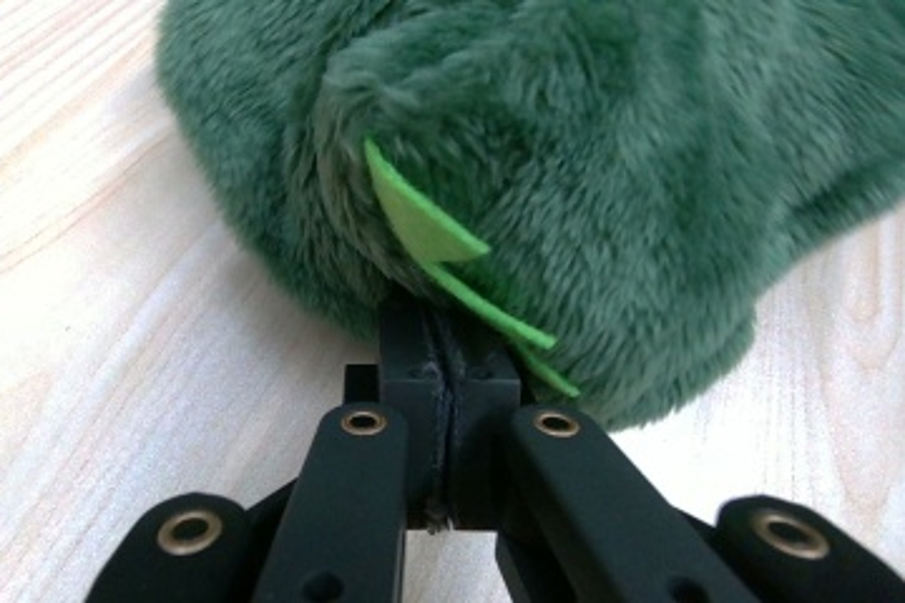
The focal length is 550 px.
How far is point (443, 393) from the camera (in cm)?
7.7
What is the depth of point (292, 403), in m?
0.118
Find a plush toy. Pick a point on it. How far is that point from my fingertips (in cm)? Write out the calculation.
Where the fingertips would meet: at (423, 338), depth ≈ 11.4 cm
Plush toy: at (574, 164), depth ≈ 8.3 cm
Ahead = object depth - fingertip depth = 8.3 - 11.4 = -3.1 cm
Right of the fingertips ≈ 2.1 cm
Down from the fingertips ≈ -2.8 cm
Distance = √(ahead² + right² + down²) = √((-3.1)² + 2.1² + (-2.8)²) = 4.7 cm
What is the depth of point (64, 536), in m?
0.101
